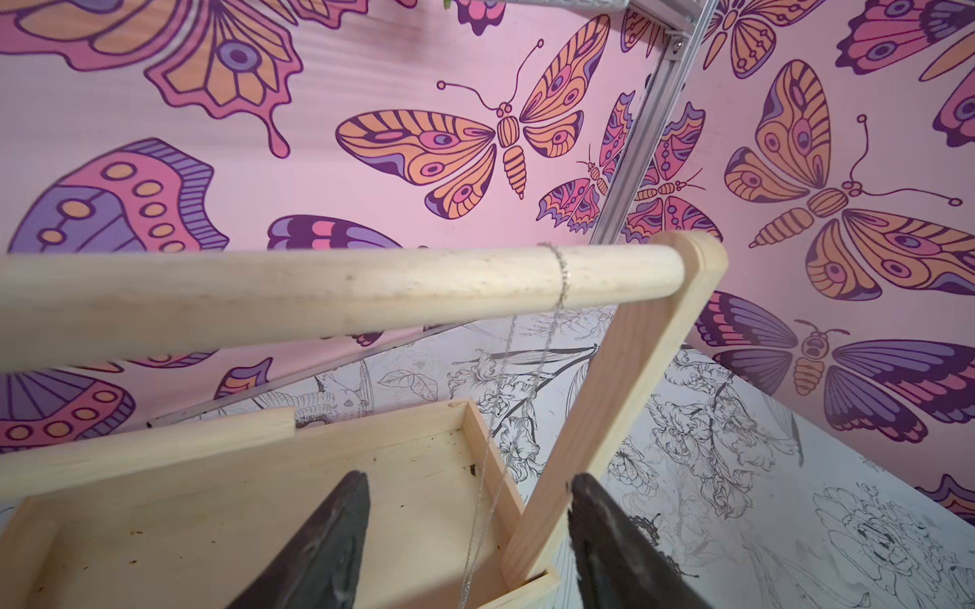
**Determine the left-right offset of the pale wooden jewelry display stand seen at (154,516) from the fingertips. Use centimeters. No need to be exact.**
left by 22

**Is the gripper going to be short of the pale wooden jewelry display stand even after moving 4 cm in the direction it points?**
yes

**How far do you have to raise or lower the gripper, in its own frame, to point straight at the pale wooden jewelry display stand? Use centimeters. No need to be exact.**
down by 14

